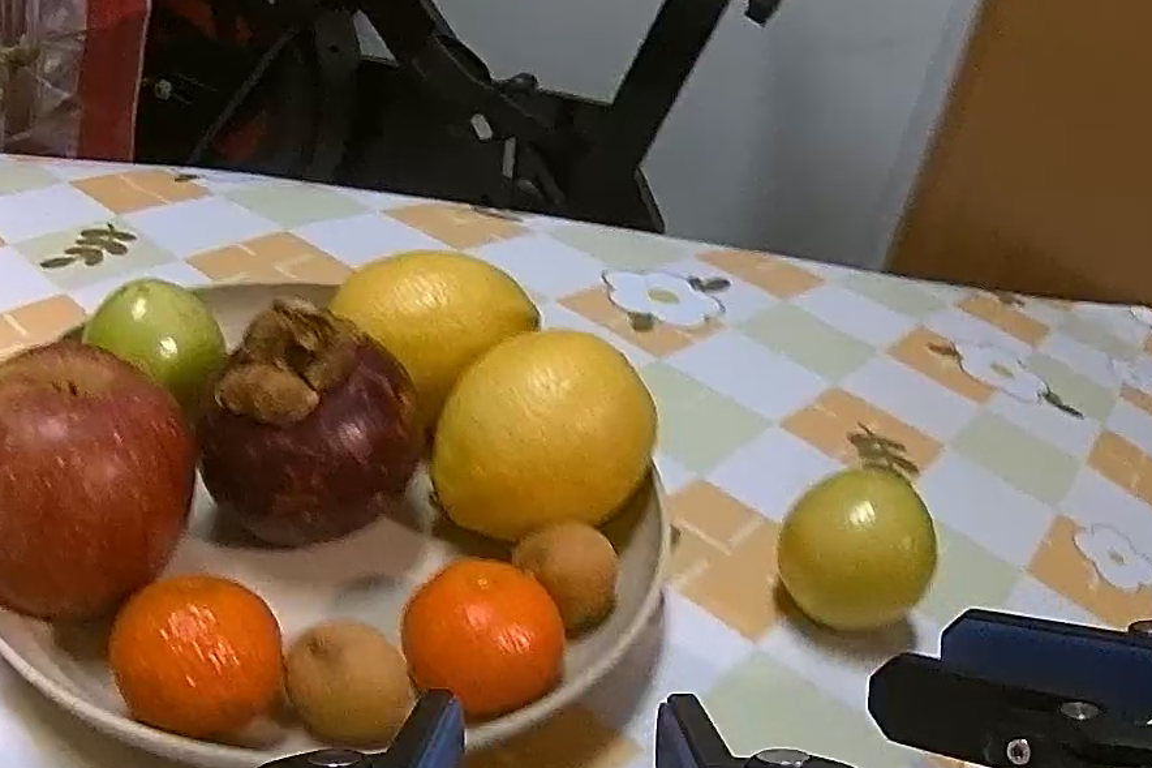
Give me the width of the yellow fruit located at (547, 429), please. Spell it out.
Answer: Six centimetres.
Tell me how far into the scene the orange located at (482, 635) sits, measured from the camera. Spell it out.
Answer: Twenty-one centimetres.
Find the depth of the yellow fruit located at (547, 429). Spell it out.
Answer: Twenty-four centimetres.
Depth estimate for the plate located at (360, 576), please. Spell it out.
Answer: Twenty-five centimetres.
